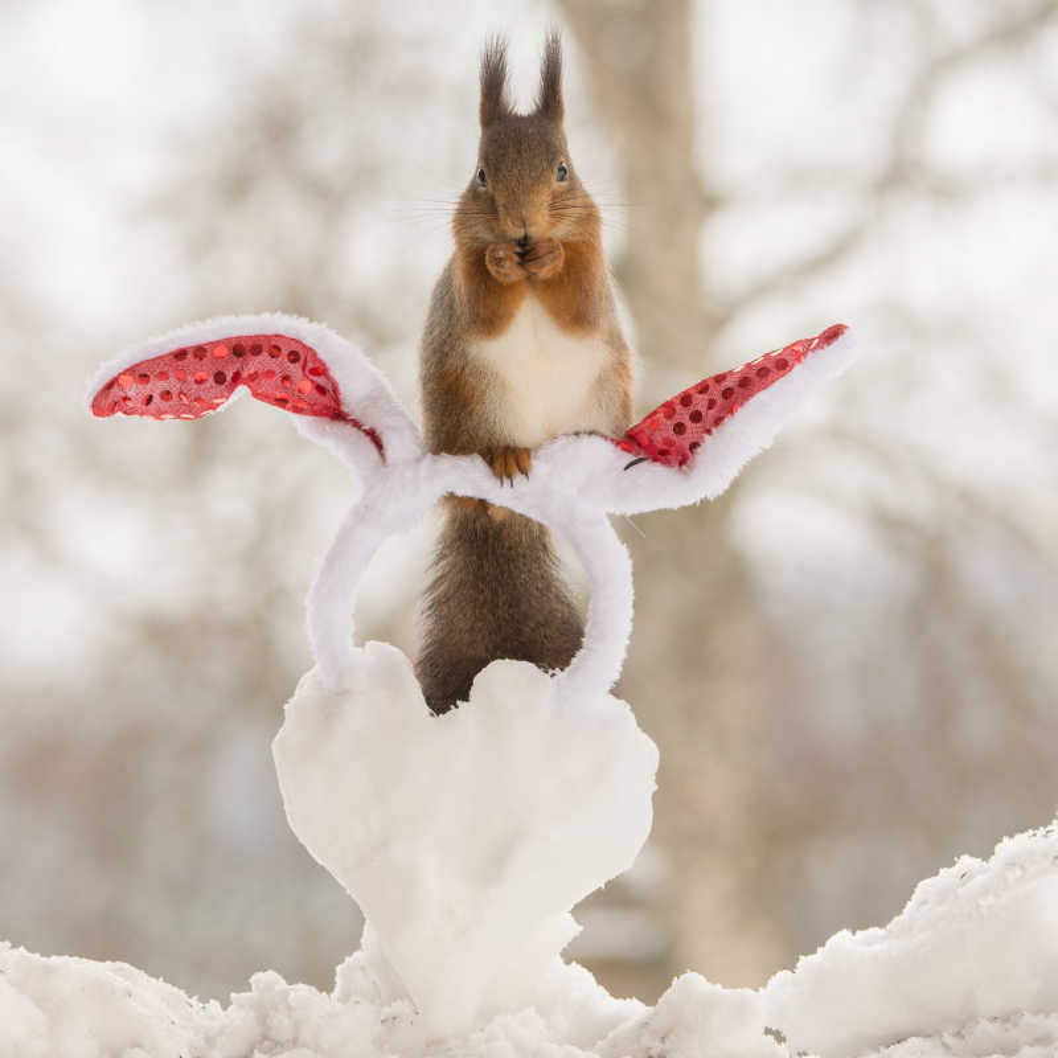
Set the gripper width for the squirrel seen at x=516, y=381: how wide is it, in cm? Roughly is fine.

Around 9 cm, I'd say.

